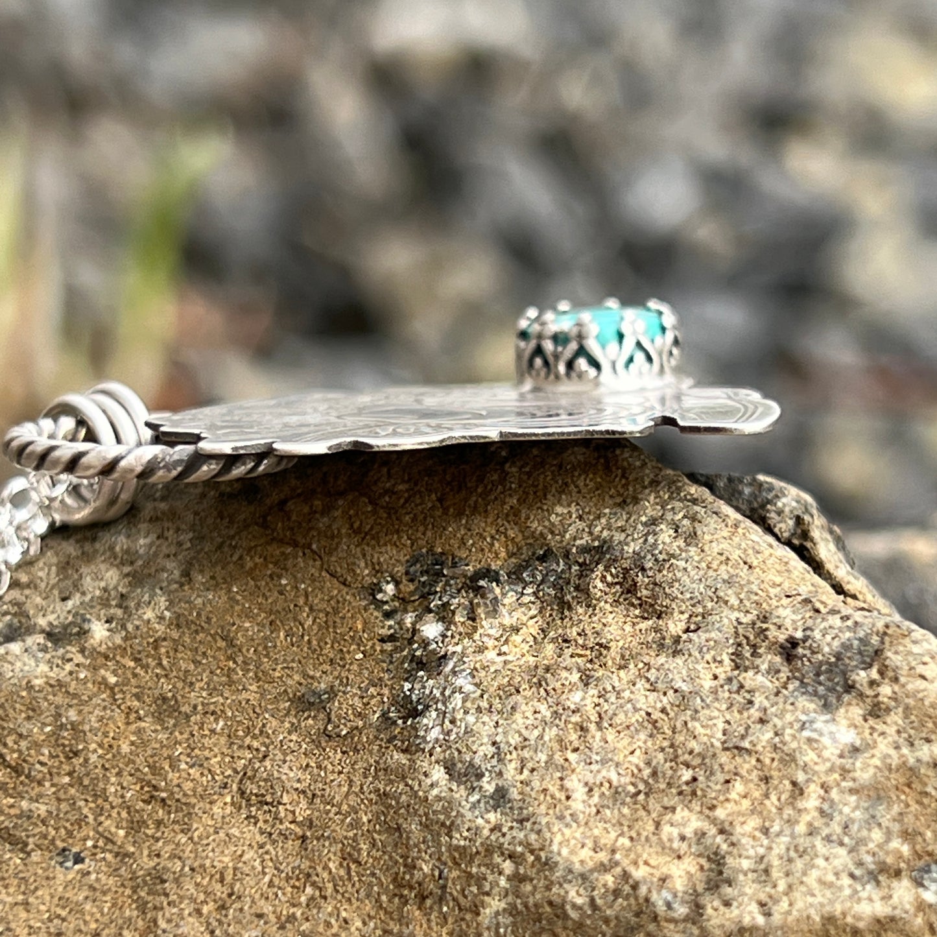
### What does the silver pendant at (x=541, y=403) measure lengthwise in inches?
That's around 1.3in.

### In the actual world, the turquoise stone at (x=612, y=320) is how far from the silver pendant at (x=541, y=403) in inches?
~0.4in

